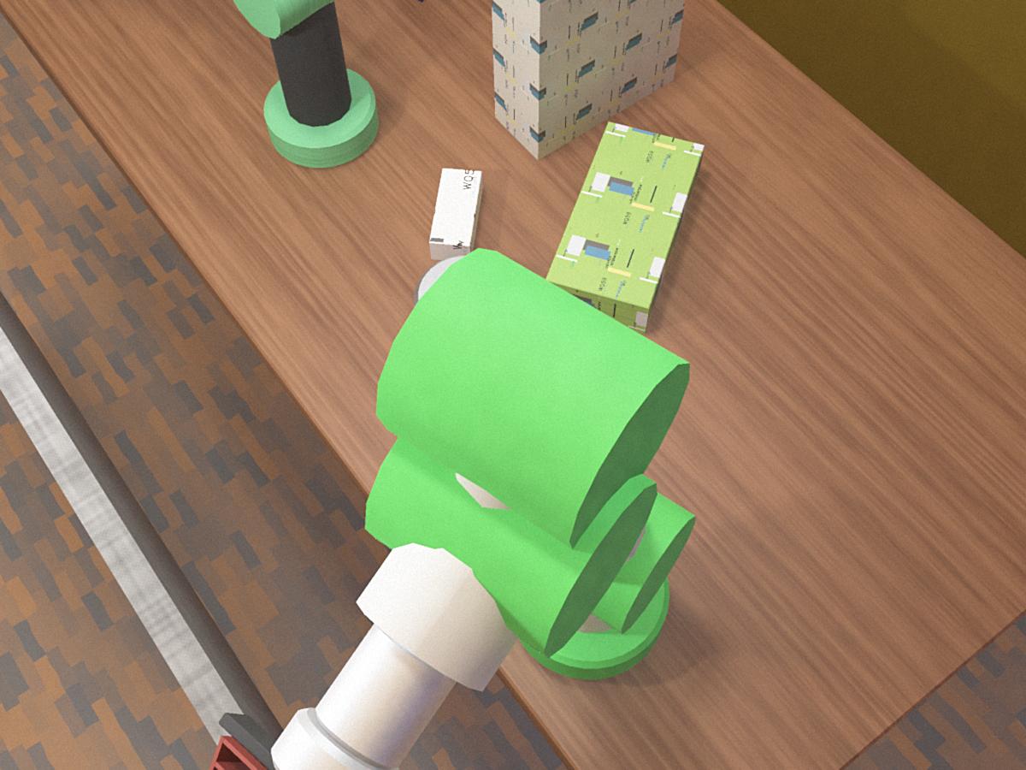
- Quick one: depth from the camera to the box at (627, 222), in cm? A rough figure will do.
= 100
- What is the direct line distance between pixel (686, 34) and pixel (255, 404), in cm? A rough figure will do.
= 86
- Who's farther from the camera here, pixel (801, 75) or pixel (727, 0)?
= pixel (727, 0)
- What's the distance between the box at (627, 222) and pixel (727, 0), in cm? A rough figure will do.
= 78
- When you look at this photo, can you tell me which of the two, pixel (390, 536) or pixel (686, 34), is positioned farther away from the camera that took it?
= pixel (686, 34)
